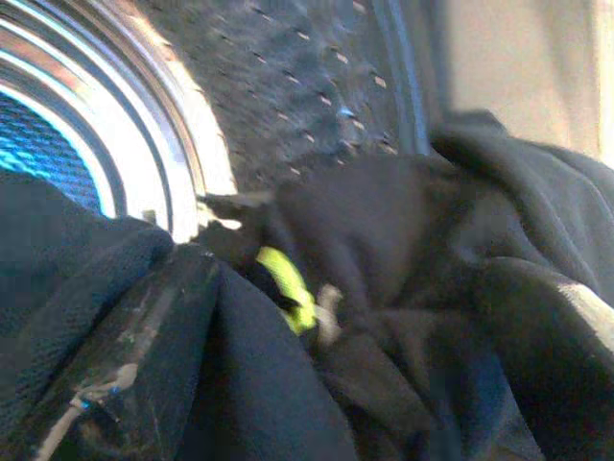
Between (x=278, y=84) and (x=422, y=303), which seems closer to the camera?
(x=422, y=303)

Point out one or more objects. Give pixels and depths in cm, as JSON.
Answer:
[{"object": "yellow-green tag", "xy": [289, 289], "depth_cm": 11.7}, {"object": "perforated drum wall", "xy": [289, 86], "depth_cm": 39.2}]

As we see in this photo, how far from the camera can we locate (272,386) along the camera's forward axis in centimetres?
8.0

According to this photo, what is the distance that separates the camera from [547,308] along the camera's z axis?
0.240ft

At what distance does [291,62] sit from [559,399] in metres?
0.357

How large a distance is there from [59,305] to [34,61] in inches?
20.27

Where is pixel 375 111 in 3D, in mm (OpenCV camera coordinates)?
(54, -98, 324)

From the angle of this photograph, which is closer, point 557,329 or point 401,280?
point 557,329

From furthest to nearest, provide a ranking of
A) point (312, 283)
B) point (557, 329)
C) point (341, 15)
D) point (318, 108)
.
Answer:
point (318, 108) → point (341, 15) → point (312, 283) → point (557, 329)

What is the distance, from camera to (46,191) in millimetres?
88

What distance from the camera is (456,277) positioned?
0.103 metres

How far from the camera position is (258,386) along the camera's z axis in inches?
3.13

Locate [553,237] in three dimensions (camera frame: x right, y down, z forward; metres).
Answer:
(0.064, 0.002, 0.102)

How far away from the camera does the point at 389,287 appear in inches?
4.48

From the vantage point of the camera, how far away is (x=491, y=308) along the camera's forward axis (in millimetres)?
91

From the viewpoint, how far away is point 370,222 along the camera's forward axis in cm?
12.3

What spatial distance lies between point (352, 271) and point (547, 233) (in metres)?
0.053

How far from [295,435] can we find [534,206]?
8.5cm
